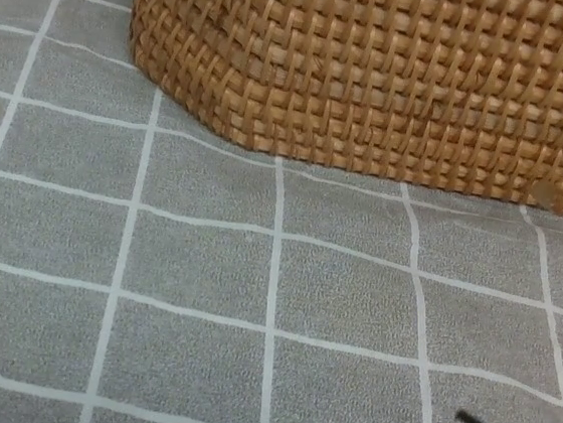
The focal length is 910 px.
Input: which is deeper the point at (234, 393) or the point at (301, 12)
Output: the point at (301, 12)
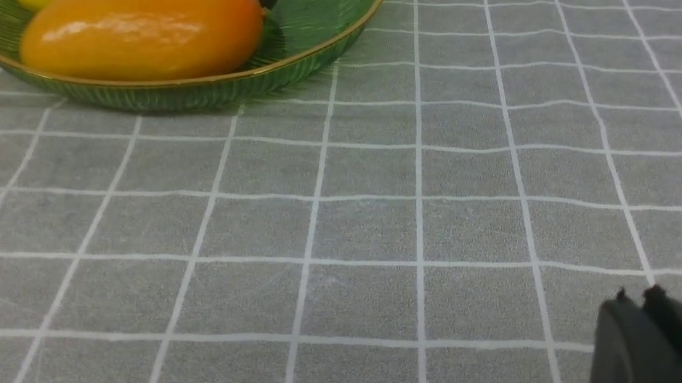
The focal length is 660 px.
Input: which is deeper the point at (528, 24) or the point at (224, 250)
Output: the point at (528, 24)
